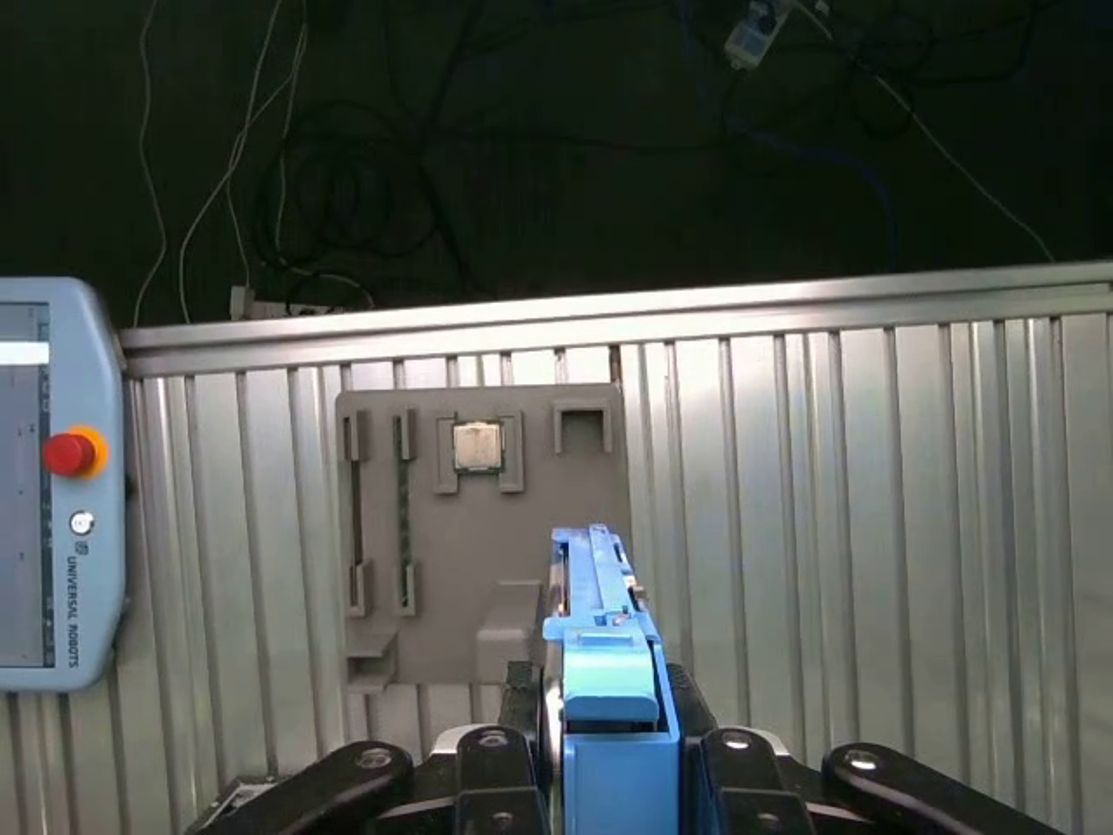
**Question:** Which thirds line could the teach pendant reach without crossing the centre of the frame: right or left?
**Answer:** Left

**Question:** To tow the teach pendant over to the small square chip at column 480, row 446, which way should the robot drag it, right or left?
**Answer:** Right

